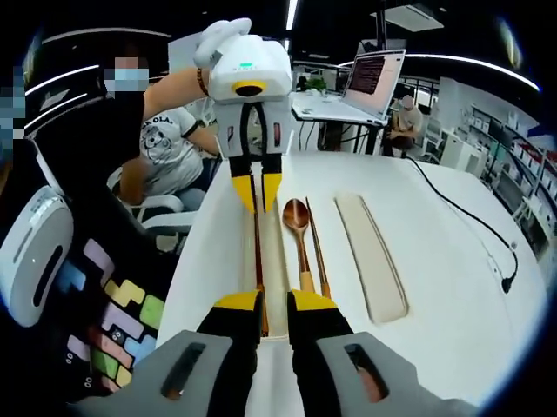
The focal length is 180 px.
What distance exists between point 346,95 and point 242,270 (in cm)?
74.6

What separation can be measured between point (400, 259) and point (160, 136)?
2.395ft

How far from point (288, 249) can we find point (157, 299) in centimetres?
19.5

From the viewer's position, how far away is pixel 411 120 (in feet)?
5.124

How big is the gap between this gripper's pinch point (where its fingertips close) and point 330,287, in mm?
90

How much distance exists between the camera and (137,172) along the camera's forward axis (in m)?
0.467

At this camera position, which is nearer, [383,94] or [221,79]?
[221,79]

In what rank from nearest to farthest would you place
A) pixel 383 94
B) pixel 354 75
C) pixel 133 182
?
pixel 383 94
pixel 133 182
pixel 354 75

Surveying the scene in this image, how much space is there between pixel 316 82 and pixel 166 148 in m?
2.972

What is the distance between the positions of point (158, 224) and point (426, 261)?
55.7cm

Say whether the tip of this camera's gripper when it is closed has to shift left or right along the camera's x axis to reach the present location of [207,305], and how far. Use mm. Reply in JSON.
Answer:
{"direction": "left", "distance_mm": 87}

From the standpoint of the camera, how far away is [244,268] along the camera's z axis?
0.213 meters

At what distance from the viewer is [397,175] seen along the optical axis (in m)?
0.416

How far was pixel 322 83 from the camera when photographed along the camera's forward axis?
2514 mm

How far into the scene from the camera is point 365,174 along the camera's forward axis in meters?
0.407

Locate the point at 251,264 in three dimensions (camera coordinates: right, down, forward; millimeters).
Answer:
(-31, 70, 218)

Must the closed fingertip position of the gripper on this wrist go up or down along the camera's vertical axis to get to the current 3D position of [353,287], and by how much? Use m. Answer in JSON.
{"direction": "down", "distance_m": 0.038}

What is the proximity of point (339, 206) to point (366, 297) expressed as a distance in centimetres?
16.9

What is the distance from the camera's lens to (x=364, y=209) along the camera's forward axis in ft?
0.989

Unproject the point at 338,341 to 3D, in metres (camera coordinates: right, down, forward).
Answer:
(0.022, 0.049, 0.051)

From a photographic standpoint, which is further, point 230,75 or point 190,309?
point 190,309

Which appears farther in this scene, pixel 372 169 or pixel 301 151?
pixel 301 151

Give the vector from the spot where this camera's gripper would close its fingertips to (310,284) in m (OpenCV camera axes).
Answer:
(0.027, 0.030, 0.063)

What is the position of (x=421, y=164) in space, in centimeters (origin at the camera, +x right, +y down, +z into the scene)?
(53.0, -16.0, 50.1)

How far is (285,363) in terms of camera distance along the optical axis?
4.92 inches

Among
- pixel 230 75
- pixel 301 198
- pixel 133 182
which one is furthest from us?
pixel 133 182

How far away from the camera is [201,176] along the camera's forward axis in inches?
28.75
